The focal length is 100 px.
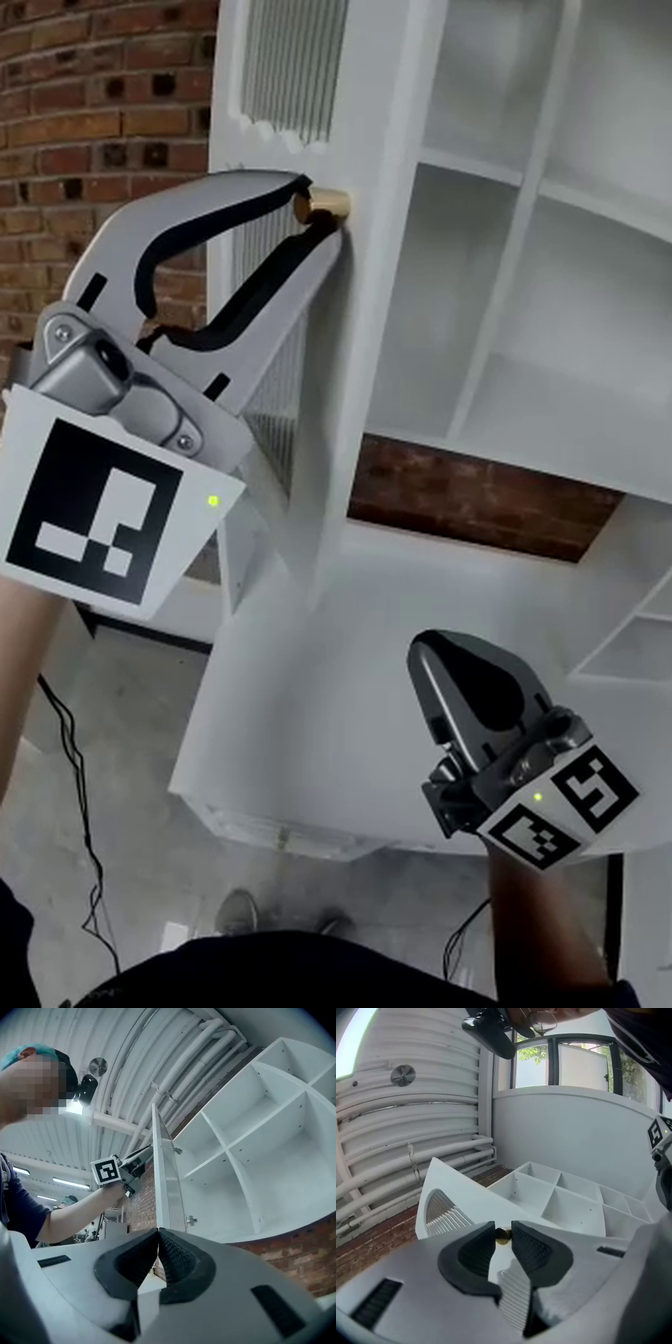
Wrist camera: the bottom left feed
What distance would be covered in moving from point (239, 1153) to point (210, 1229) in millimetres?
406

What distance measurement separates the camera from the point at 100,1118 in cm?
111.1

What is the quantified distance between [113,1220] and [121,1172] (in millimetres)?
3918

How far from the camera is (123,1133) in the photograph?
1.602 m

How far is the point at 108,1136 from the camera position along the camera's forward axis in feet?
5.236

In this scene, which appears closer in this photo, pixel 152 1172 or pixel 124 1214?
pixel 152 1172

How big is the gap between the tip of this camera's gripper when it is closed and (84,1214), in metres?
0.236

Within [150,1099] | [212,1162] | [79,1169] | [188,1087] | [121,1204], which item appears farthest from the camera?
[121,1204]

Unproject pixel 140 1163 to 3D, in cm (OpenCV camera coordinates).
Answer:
(-8.5, -4.0, 29.3)

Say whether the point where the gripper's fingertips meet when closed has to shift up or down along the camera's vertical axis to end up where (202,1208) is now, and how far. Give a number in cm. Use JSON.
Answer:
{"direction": "down", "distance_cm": 12.2}

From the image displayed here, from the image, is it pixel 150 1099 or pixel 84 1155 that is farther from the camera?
pixel 84 1155

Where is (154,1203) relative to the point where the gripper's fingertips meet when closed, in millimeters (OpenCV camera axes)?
(-169, 324, 1225)

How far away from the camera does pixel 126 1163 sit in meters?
0.271

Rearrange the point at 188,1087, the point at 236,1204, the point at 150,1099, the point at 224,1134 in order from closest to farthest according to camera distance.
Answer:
the point at 236,1204, the point at 224,1134, the point at 188,1087, the point at 150,1099

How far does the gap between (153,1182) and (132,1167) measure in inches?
48.06

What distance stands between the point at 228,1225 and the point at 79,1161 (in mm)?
3050

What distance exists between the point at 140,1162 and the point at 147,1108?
0.994m

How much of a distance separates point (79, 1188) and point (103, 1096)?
3.902 metres

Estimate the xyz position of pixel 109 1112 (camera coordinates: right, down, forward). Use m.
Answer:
(-0.875, -0.987, 1.222)

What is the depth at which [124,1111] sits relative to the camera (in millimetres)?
1268

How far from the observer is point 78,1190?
326.9 centimetres

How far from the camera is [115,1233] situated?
1.770m

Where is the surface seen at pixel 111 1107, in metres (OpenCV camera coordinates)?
(-0.821, -1.028, 1.158)

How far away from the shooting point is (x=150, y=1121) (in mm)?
1477

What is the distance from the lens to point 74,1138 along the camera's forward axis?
1.386 metres

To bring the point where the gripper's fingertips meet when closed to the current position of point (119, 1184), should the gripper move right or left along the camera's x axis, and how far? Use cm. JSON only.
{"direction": "left", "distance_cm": 13.3}

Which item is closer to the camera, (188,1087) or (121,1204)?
(188,1087)
